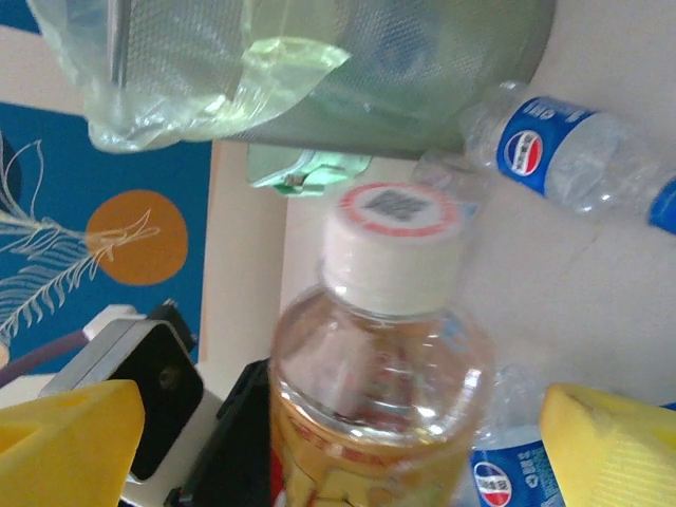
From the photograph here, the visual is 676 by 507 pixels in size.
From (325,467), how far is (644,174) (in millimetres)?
212

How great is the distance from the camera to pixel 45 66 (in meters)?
0.612

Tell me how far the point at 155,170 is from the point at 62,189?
0.456ft

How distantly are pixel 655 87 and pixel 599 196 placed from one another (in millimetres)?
83

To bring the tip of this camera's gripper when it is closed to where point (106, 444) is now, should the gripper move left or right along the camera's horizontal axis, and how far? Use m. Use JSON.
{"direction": "left", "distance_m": 0.047}

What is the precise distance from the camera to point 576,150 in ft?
0.741

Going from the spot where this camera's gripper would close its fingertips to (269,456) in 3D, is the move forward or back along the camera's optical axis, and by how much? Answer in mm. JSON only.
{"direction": "forward", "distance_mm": 85}

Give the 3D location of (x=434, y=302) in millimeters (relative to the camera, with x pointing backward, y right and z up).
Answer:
(-88, 21, -10)

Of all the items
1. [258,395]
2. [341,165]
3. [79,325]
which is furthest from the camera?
[79,325]

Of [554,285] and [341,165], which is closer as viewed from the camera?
[554,285]

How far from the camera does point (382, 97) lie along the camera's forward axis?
0.884 ft

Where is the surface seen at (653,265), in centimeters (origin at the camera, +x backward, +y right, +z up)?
(-23.8, 18.4, -0.7)

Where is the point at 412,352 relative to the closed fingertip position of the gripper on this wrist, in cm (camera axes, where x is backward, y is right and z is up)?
(0.3, 1.5, 1.2)

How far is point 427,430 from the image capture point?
0.089m

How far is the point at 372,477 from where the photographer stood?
0.094m

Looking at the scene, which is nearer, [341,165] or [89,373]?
[89,373]

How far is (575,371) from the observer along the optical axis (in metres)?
0.275

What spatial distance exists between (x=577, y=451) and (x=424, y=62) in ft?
0.782

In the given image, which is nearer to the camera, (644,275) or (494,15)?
(644,275)

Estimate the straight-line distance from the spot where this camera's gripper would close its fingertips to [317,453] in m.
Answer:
0.015

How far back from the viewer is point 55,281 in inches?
25.10

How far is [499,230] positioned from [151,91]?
0.266 metres

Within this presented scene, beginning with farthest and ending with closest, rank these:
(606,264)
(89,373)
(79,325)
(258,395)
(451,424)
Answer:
(79,325)
(606,264)
(258,395)
(89,373)
(451,424)

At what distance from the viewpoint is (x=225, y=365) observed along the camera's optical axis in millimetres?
779

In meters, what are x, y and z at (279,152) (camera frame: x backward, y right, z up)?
(-0.540, -0.073, 0.131)

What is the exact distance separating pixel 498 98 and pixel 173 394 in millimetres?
264

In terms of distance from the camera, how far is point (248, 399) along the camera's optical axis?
0.602 ft
